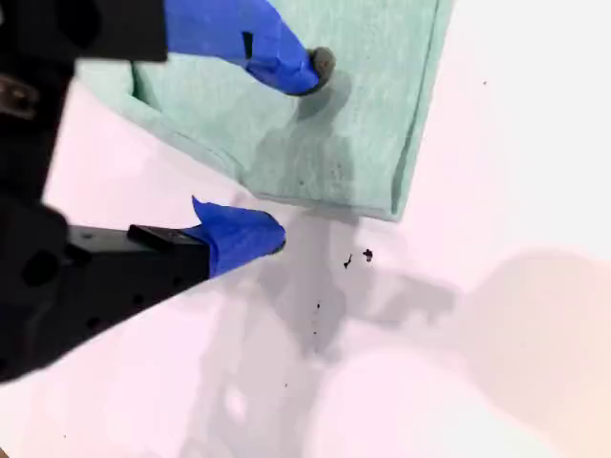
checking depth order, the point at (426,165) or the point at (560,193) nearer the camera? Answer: point at (560,193)
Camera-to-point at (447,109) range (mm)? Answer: 136
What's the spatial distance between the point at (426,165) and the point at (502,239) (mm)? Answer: 38
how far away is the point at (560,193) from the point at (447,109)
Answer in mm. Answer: 47
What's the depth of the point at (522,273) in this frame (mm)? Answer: 121
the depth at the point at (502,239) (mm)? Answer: 125
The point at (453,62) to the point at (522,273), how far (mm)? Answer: 77
